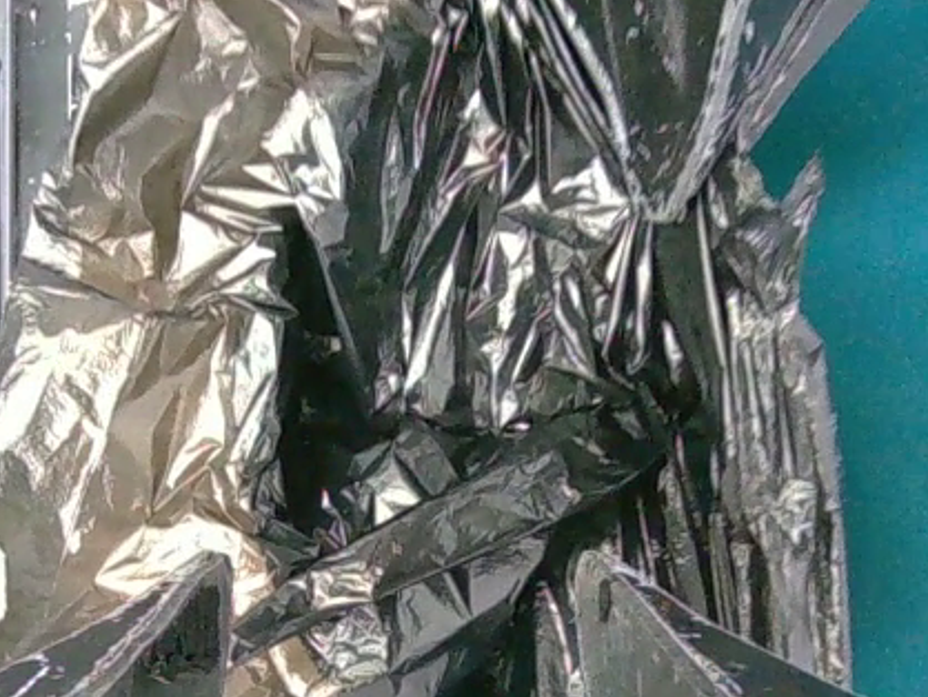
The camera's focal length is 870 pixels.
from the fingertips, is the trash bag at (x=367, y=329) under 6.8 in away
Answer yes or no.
yes
